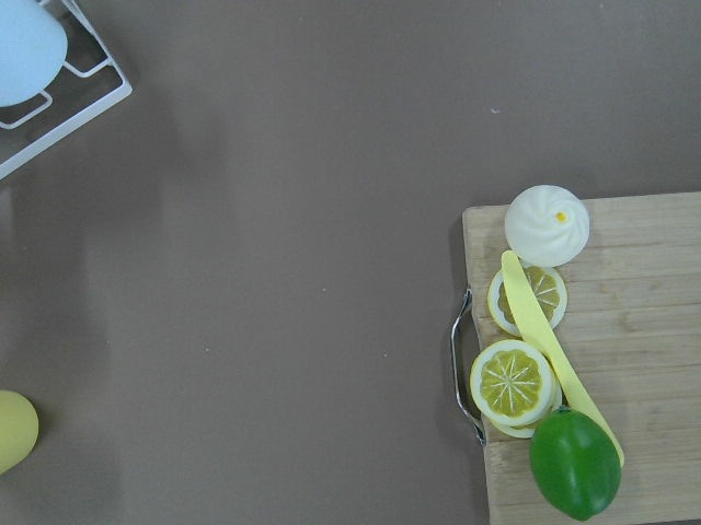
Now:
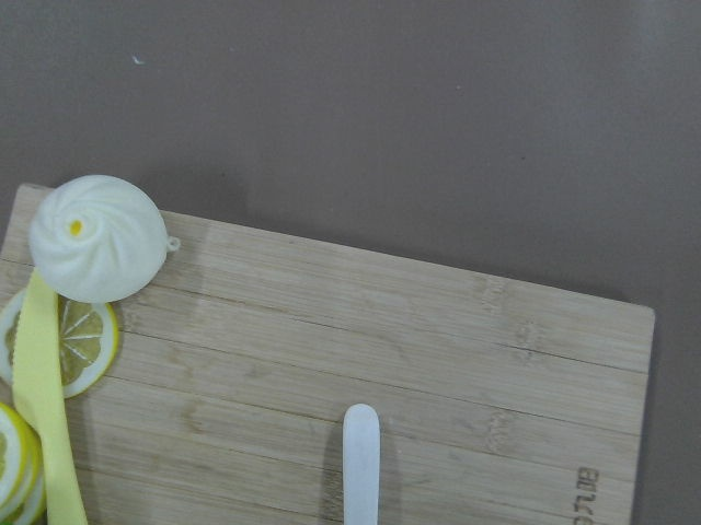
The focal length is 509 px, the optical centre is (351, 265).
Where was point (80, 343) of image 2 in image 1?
[546, 295]
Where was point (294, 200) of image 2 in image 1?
[627, 173]
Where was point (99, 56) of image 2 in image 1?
[468, 114]
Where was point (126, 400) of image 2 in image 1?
[582, 324]
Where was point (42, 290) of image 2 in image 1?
[513, 269]
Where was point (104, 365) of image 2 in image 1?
[564, 305]
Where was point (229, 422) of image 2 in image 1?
[650, 320]
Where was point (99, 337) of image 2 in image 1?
[555, 289]
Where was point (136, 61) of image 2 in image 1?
[494, 112]
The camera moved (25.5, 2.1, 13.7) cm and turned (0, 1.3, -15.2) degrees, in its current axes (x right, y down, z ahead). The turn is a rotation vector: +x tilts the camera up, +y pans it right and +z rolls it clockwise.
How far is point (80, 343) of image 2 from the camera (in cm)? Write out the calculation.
In image 1: (546, 295)
Lens distortion: small
Corrected for the turn = (546, 295) rotated by (0, -1.3, 15.2) degrees = (518, 343)
Parallax in x = 518 − 80 = 438 px
Pixels from centre = 518 − 351 = 167 px
Depth = (focal length × move right − pixels from centre × move ahead) ÷ parallax = (509 × 25.5 − 167 × 13.7) ÷ 438 = (12979.5 − 2287.9) ÷ 438 = 10691.6 ÷ 438 = 24.4 cm
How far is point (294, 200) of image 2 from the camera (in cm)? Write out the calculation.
In image 1: (627, 173)
Lens distortion: small
Corrected for the turn = (627, 173) rotated by (0, -1.3, 15.2) degrees = (627, 247)
Parallax in x = 627 − 294 = 333 px
Pixels from centre = 627 − 351 = 276 px
Depth = (focal length × move right − pixels from centre × move ahead) ÷ parallax = (509 × 25.5 − 276 × 13.7) ÷ 333 = (12979.5 − 3781.2) ÷ 333 = 9198.3 ÷ 333 = 27.6 cm
